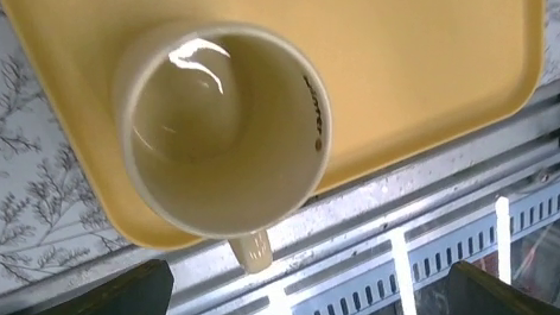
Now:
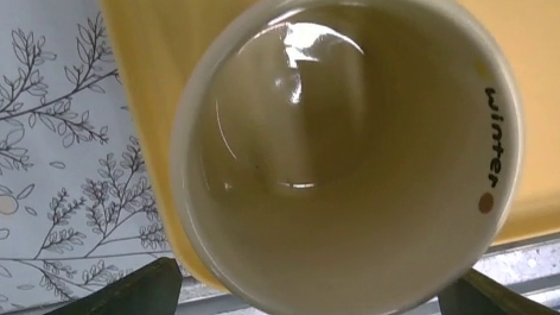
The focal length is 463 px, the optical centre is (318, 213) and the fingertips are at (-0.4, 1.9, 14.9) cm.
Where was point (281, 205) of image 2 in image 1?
[197, 168]
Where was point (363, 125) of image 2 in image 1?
[240, 106]
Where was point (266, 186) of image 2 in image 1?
[183, 159]
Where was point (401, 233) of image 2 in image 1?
[275, 176]
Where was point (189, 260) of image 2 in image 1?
[130, 231]
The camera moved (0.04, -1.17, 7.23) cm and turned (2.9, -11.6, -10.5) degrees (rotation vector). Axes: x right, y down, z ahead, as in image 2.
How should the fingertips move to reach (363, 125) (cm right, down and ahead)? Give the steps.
Same point in image 1: (240, 106)
Lens distortion: small, but the parallax is too slight for a reliable depth
Estimated depth ~ 18.6 cm
Right of the camera = (x - centre x) * depth / focal length = (363 - 318) * 18.6 / 463 = 1.8 cm
Down from the camera = (y - centre y) * depth / focal length = (125 - 213) * 18.6 / 463 = -3.5 cm
Offset = (right, down, depth) - fingertips = (1.8, -3.5, 18.6) - (-0.4, 1.9, 14.9) = (2.2, -5.4, 3.7) cm
Between the fingers? no
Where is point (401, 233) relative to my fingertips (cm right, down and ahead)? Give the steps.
Same point in image 1: (275, 176)
Lens distortion: small
Without the rotation = (275, 176) rotated by (-2.9, 11.6, 10.5) degrees = (374, 201)
Disparity in y = 201 - 233 = -32 px
Pixels from centre = 201 - 213 = -12 px
Depth = (focal length * move down - pixels from centre * move ahead) / disparity = (463 * (-1.17) - (-12) * 7.23) / (-32) = (-541.71 - (-86.76)) / (-32) = -454.95 / (-32) = 14.2 cm
Right of the camera = (x - centre x) * depth / focal length = (401 - 318) * 14.2 / 463 = 2.5 cm
Down from the camera = (y - centre y) * depth / focal length = (233 - 213) * 14.2 / 463 = 0.6 cm
Offset = (right, down, depth) - fingertips = (2.5, 0.6, 14.2) - (-0.4, 1.9, 14.9) = (2.9, -1.3, -0.7) cm
Between the fingers? maybe
